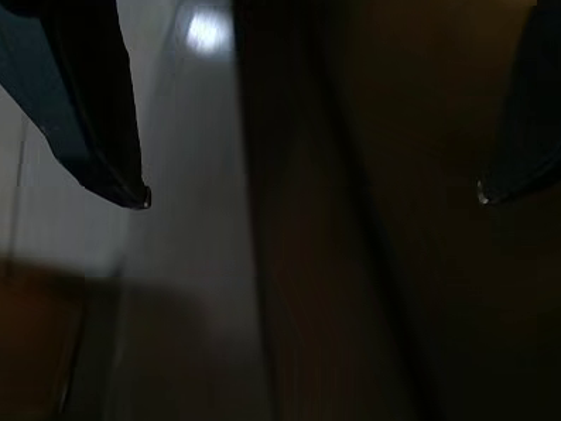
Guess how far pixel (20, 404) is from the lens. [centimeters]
About 81.0 cm.
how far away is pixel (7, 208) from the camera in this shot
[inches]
About 39.3 in.
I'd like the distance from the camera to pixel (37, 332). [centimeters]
About 90.1 cm.
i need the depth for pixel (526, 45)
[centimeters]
About 9.9 cm.
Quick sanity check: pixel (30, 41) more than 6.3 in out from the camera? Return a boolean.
False
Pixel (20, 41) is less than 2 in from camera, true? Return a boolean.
False
